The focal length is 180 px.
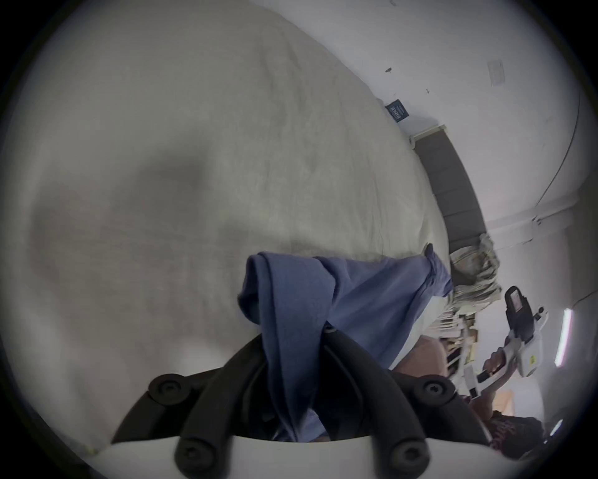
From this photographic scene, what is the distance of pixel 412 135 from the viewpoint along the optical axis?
1.019 m

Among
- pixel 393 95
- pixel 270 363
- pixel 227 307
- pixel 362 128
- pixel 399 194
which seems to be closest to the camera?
pixel 270 363

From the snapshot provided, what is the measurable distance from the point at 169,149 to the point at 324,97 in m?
0.249

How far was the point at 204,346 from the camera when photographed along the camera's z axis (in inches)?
3.05

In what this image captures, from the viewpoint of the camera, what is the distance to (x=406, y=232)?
330mm

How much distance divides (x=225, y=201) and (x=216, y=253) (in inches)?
1.23

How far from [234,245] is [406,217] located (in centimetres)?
38.0

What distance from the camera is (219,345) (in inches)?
3.26

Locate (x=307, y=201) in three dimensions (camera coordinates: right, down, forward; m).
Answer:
(0.007, -0.032, 0.148)

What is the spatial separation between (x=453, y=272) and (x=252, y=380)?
1120 mm

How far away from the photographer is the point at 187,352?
0.232 ft

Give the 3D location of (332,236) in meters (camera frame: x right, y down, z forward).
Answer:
(0.031, -0.003, 0.162)

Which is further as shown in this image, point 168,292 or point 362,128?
point 362,128

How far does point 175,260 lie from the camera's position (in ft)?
0.254

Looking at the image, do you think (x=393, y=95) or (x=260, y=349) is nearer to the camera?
(x=260, y=349)

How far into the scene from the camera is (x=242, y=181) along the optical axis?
4.30 inches

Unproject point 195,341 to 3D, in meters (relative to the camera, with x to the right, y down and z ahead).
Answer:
(-0.056, 0.055, 0.075)

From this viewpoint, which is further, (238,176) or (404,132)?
(404,132)

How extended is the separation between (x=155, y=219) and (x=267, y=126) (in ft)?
0.373

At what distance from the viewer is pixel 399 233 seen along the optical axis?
292 mm

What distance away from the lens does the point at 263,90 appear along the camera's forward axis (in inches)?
5.27

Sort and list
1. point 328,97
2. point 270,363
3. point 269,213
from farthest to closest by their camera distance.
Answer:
point 328,97 → point 269,213 → point 270,363

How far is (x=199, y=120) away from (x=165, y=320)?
12.6cm
